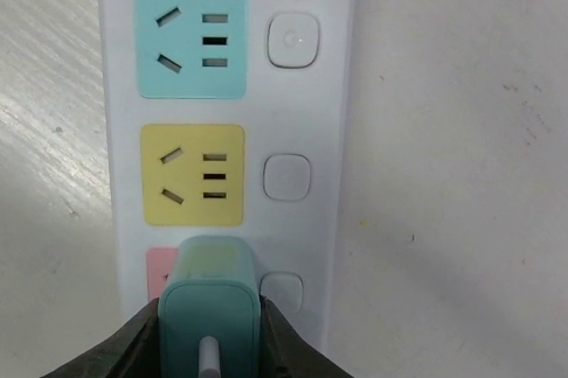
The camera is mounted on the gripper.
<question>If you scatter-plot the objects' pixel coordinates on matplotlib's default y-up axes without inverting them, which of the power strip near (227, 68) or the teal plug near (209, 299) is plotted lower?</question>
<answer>the power strip</answer>
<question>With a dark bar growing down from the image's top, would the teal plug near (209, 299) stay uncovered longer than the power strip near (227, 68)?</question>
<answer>yes</answer>
